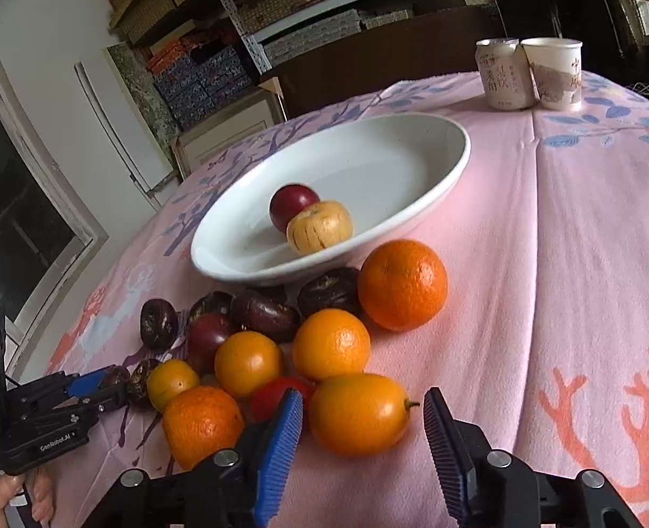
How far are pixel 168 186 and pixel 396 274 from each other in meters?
1.661

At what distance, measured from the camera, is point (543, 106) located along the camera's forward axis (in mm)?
296

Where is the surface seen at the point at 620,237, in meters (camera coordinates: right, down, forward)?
(0.166, -0.024, 0.130)

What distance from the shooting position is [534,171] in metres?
0.211

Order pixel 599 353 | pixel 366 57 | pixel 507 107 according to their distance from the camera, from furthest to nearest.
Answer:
1. pixel 366 57
2. pixel 507 107
3. pixel 599 353

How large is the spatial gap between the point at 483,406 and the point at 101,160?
5.329 ft

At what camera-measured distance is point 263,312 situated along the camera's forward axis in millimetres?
176

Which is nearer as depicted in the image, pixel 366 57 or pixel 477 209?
pixel 477 209

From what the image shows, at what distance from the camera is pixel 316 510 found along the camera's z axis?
10.8cm

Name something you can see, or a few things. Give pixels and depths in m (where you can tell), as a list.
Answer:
- yellow fruit [321, 227]: 0.201 m
- red fruit [277, 398]
- red plum [294, 204]
- can [501, 75]: 0.296 m
- plate [416, 163]: 0.282 m
- oval orange [359, 414]: 0.107 m

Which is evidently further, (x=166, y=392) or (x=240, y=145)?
(x=240, y=145)

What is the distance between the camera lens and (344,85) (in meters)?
1.119

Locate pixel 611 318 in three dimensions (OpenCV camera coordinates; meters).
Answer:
(0.129, 0.019, 0.106)

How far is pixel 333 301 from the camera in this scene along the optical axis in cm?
17.0

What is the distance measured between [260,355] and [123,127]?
1.619 metres

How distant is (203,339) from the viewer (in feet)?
0.592

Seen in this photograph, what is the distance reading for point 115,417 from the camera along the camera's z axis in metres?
0.221

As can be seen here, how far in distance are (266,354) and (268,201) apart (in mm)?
225
